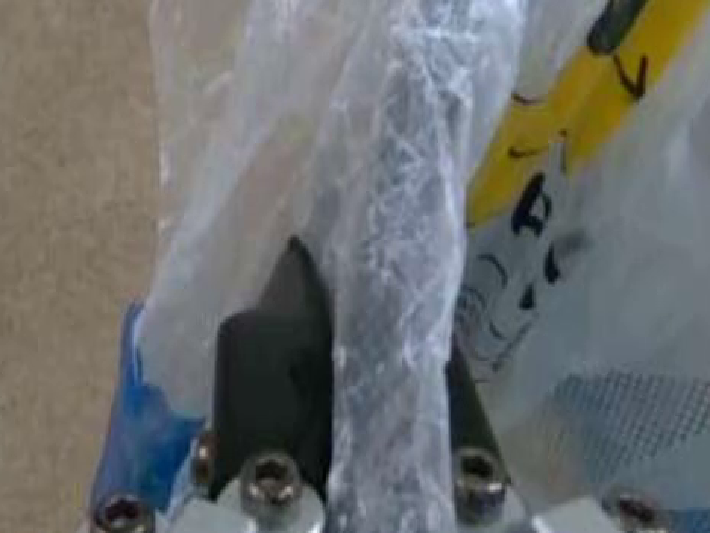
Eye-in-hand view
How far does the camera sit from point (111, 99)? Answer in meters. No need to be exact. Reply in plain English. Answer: It's 0.44 metres away.
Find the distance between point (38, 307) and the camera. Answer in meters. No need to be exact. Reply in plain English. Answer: I'd estimate 0.39 metres.
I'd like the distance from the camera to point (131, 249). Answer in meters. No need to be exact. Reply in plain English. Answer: 0.41 metres.
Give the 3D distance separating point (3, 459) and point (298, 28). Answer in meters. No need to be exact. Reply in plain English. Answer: Approximately 0.31 metres.
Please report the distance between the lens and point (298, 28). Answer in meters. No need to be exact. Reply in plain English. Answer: It's roughly 0.12 metres from the lens.
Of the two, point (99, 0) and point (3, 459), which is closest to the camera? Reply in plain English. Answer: That would be point (3, 459).
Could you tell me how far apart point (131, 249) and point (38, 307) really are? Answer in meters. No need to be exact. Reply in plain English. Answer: The distance is about 0.06 metres.
